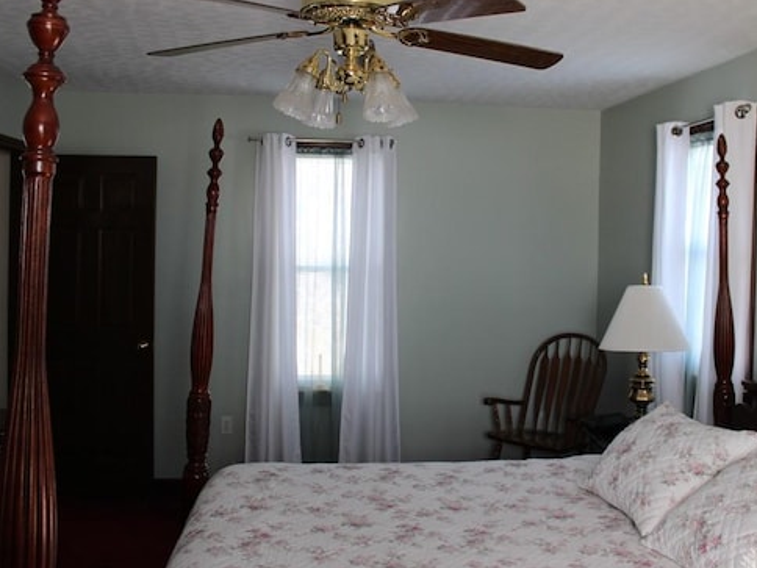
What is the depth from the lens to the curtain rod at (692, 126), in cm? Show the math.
Opposite edges: (671, 133), (714, 123)
Actual span across the line of sight ≈ 20.9 cm
Span in pixels = √((714 − 671)² + (133 − 123)²) = 44 px
Focal length ≈ 850 px
Depth = focal length × actual span / span in pixels = 850 × 20.9 / 44 = 403.8 cm
